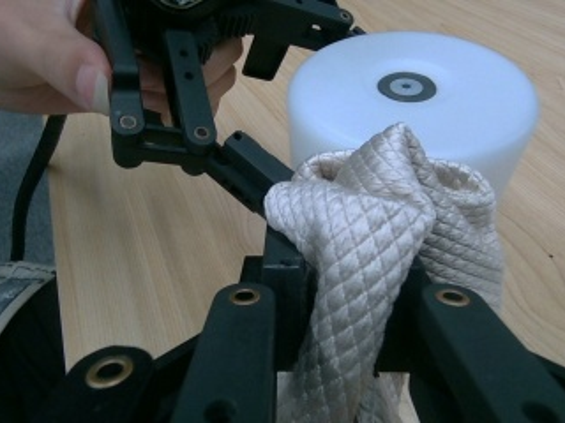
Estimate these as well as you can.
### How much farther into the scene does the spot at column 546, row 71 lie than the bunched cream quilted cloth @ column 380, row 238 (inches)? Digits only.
10.5

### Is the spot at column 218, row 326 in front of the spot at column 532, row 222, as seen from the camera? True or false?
True

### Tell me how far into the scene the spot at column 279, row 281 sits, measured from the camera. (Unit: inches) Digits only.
3.1

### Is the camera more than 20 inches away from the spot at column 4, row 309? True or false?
False

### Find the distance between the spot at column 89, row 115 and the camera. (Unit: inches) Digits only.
14.2

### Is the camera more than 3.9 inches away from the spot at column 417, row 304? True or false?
False

